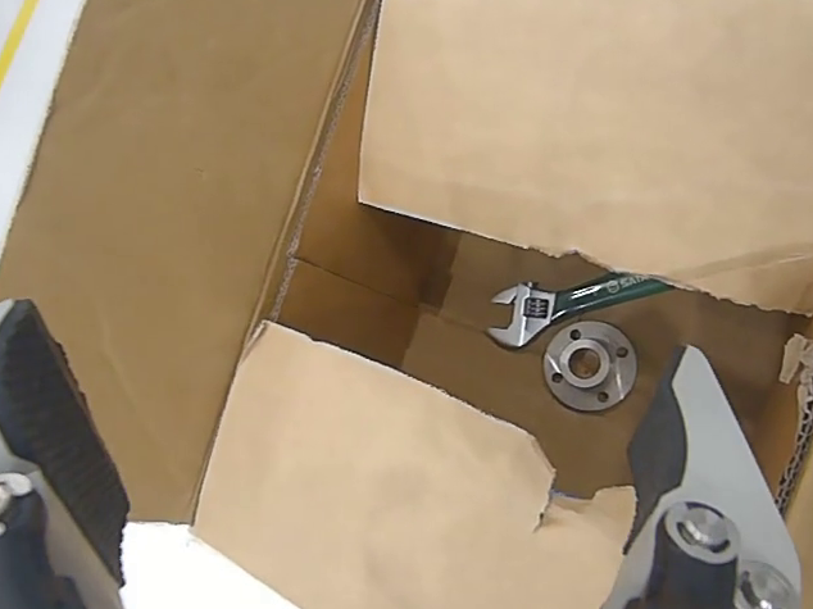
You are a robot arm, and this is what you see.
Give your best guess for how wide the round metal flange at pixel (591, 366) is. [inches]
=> 2.1 inches
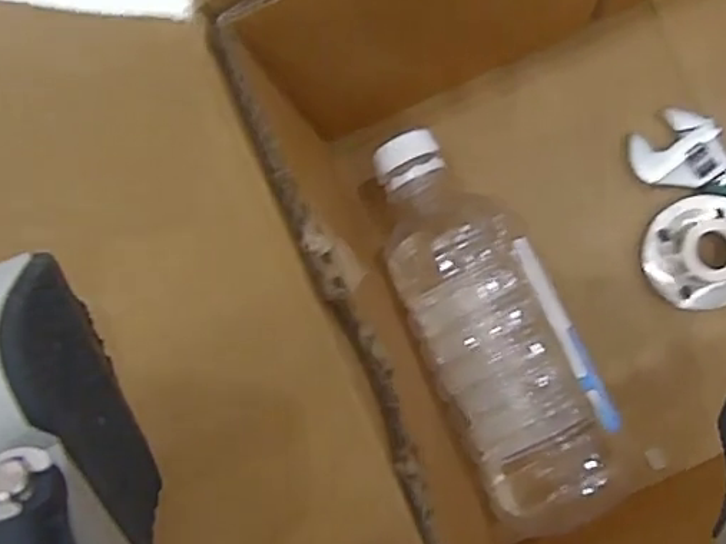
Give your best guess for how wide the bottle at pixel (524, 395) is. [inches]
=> 2.4 inches
